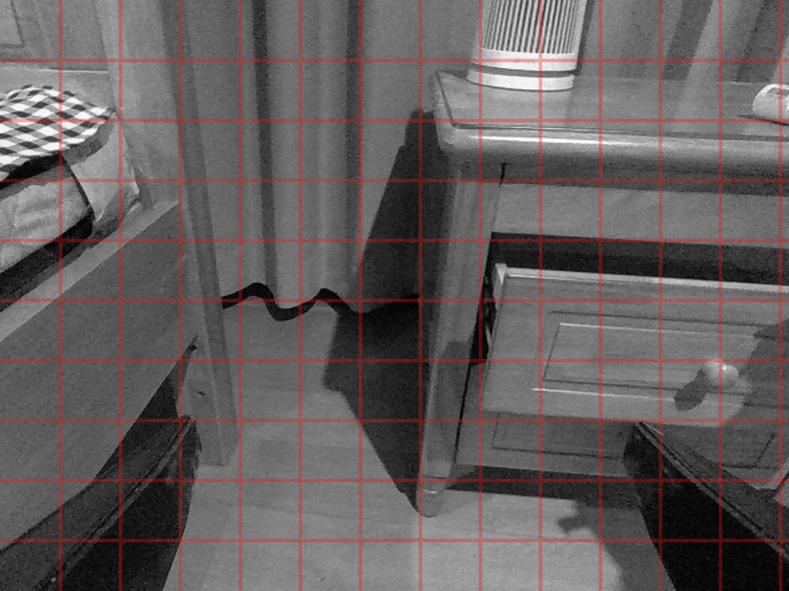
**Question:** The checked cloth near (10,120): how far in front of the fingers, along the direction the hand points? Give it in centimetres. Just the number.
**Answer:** 31.8

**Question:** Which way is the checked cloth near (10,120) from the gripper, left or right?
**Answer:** left

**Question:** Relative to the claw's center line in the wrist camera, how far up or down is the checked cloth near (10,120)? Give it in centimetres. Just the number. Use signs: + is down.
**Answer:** -1.0

